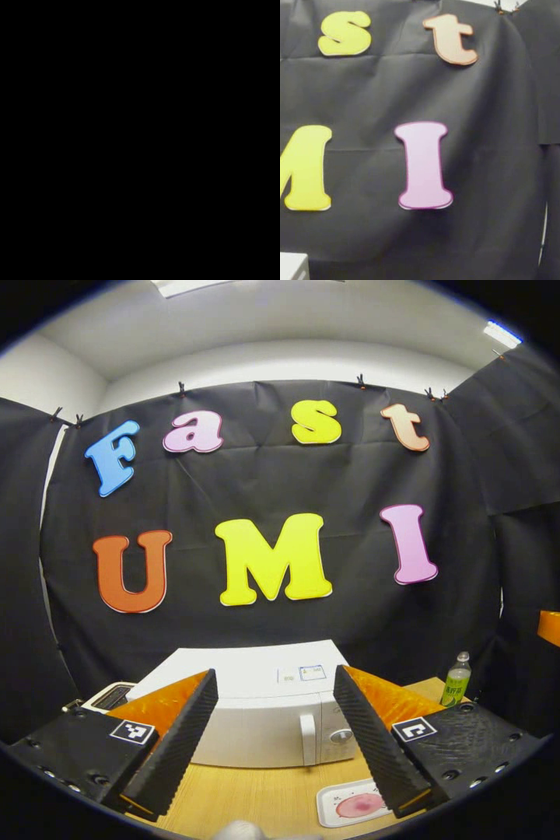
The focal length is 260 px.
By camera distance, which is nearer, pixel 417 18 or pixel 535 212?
pixel 535 212

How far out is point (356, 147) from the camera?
2.502 feet

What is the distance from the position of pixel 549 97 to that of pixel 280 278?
979 mm

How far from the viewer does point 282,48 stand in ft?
2.536

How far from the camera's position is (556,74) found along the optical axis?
758mm

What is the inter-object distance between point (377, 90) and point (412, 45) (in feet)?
0.790

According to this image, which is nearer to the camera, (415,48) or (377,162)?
(377,162)

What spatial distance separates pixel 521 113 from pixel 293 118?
77.1 cm

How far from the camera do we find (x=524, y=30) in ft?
2.912

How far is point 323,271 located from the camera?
647 mm

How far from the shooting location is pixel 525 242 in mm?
766

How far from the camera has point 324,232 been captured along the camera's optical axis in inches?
26.86

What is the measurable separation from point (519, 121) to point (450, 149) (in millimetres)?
283

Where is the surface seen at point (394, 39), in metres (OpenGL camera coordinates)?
(-0.070, 0.420, -0.853)

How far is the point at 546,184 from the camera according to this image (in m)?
0.803

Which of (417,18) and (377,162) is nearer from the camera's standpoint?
(377,162)

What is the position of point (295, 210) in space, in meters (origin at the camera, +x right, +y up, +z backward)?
(-0.384, -0.239, -0.684)

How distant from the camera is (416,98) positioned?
82.8 cm

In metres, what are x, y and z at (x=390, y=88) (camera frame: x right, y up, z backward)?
(-0.090, 0.193, -0.813)

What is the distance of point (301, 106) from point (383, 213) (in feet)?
1.557

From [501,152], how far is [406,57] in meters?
0.477
